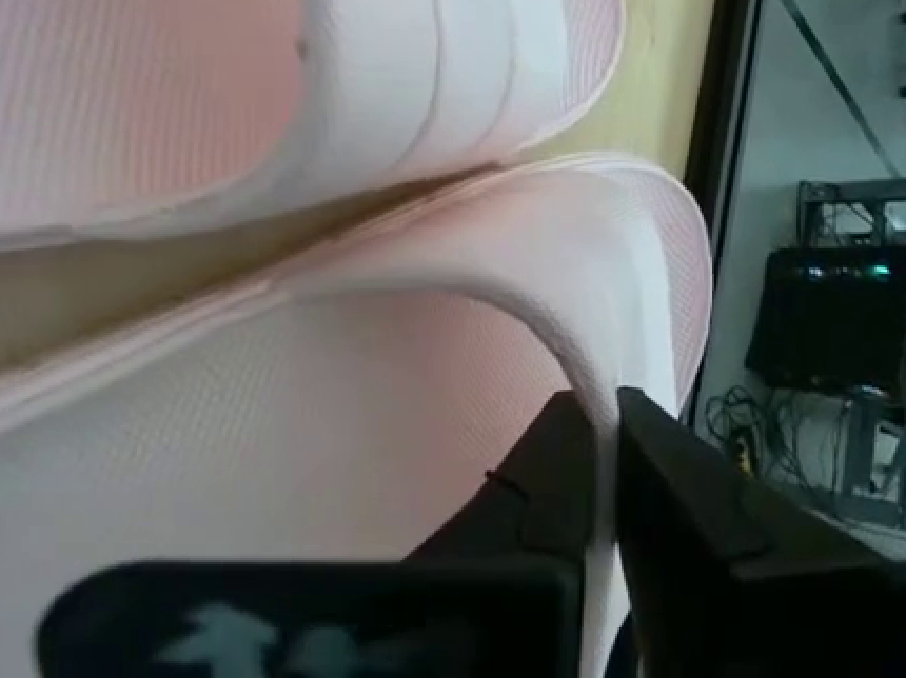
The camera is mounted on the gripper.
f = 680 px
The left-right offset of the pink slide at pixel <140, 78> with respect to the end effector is 67mm left.
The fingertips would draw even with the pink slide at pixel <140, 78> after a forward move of 6mm.
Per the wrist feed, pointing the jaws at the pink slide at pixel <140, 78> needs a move up.
